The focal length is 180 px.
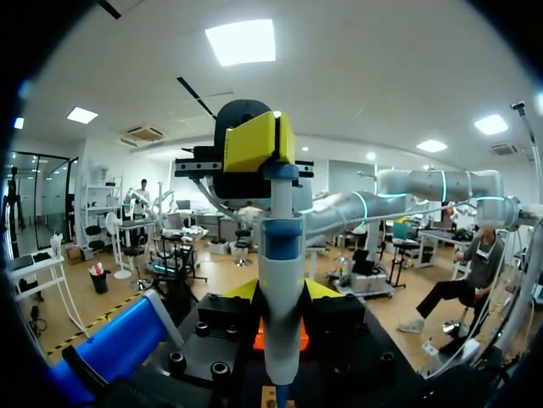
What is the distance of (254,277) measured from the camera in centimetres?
262.7

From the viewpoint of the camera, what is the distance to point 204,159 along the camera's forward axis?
15.0cm

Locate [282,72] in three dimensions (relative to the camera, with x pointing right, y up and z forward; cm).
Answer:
(3.1, 158.2, 158.9)

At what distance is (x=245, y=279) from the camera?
8.265ft

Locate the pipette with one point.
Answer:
(280, 256)

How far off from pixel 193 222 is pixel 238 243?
257.0 cm

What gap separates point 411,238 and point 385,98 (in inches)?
107.91

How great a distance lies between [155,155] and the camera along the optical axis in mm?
4370

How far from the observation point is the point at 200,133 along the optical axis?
3.474 meters

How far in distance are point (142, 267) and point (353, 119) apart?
441.2 cm

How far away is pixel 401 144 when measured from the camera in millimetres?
3229

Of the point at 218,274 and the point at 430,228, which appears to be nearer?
the point at 218,274

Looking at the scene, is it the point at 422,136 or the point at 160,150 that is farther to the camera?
the point at 160,150

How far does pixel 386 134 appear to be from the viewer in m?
2.969

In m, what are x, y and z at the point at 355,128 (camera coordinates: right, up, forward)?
(1.469, 1.626, 3.009)

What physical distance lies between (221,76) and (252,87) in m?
0.460

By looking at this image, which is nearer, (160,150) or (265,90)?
(265,90)

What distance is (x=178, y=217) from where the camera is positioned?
2.074 meters
